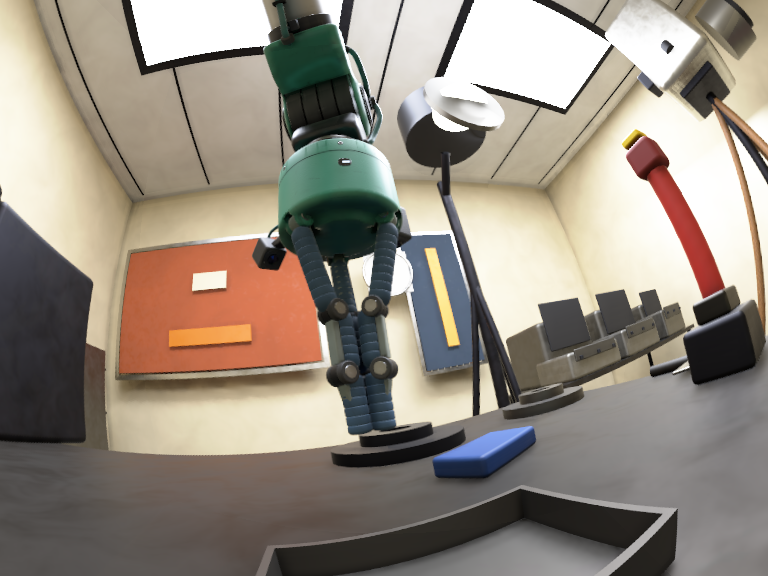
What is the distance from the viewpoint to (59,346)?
1.461ft

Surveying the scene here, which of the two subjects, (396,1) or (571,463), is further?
(396,1)

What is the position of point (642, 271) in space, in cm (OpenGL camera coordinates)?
(270.9, 17.3, -249.4)

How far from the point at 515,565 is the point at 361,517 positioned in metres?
0.110

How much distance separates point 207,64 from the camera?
1585 mm

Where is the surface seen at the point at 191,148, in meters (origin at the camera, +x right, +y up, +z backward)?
(-1.731, 1.255, -2.251)

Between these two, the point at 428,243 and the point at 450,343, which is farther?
the point at 428,243

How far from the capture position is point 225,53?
1.553 meters

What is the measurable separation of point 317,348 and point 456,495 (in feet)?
7.265

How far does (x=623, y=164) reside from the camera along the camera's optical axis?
251.2 centimetres

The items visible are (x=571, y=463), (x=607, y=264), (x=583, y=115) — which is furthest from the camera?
(x=607, y=264)

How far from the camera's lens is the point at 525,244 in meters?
3.341

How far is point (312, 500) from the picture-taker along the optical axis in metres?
0.193

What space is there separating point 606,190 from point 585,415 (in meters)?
3.672

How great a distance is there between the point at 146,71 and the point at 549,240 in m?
4.405

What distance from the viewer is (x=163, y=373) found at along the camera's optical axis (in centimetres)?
207.5

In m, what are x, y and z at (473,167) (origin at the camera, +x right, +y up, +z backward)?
(1.020, 1.373, -3.287)

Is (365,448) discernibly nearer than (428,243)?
Yes

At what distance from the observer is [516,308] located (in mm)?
2974

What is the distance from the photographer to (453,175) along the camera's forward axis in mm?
3383

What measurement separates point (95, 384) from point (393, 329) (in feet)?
7.889

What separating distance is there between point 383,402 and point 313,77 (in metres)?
0.293

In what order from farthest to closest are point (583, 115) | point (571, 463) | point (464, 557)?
point (583, 115) → point (571, 463) → point (464, 557)
